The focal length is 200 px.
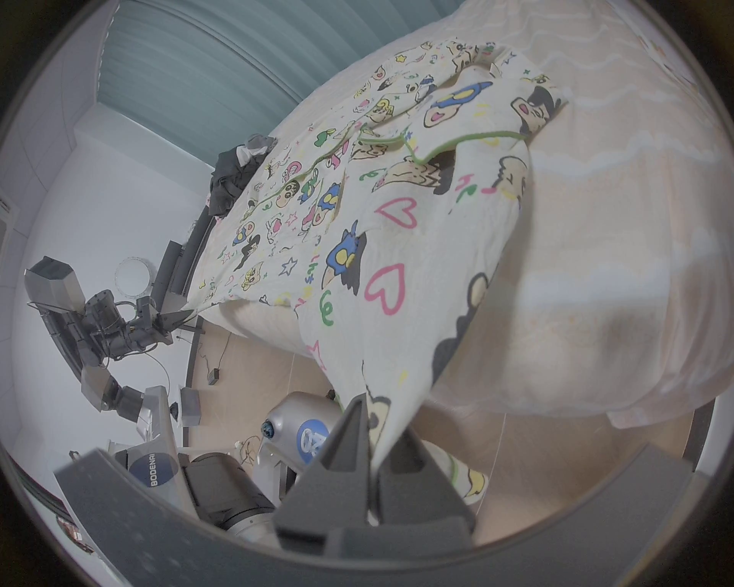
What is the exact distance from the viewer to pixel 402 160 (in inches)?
4.96

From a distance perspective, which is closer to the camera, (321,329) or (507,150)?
(507,150)

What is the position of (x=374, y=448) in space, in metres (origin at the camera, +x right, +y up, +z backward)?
(0.004, -0.069, -0.074)

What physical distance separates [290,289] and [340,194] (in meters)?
0.111

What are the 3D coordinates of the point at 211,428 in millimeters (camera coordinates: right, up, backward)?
(-1339, -1169, -1229)

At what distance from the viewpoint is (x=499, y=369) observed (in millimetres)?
84

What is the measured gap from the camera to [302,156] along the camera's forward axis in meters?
0.297

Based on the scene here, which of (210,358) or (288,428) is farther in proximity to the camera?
(210,358)

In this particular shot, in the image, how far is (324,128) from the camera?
0.961 feet

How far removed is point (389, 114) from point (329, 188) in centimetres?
12.1

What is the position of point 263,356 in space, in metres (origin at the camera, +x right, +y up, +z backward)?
(-0.580, -0.359, -1.020)

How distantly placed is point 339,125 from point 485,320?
0.375 metres

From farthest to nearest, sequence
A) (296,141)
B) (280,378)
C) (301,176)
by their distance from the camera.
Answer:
(280,378) > (296,141) > (301,176)

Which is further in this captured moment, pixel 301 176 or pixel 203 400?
pixel 203 400

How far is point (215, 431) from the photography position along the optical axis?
118.3cm

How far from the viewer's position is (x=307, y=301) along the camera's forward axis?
183mm

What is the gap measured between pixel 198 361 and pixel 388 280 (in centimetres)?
278.4

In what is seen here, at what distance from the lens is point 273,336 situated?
24.7 centimetres

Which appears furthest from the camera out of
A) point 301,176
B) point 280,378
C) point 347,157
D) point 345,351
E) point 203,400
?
point 203,400

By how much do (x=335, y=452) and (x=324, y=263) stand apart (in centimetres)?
15.2

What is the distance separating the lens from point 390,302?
102 millimetres

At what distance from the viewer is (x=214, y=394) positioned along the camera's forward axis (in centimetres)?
133.5
